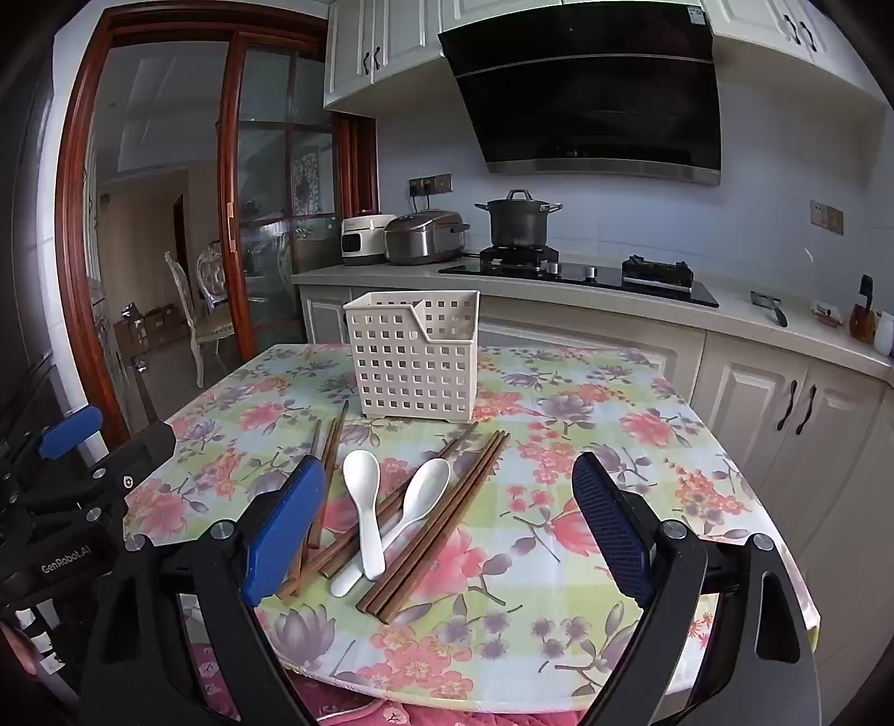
**Question:** Is the basket seen at [413, 357]'s width under 7.7 centimeters?
**Answer:** nope

**Question:** Which object lies further away from the lens, the desk seen at [559, 558] or the basket seen at [413, 357]?
**Answer:** Looks like the basket.

**Question:** distance from the basket seen at [413, 357] to the desk seen at [559, 558]?
**Answer:** roughly 26.2 centimeters

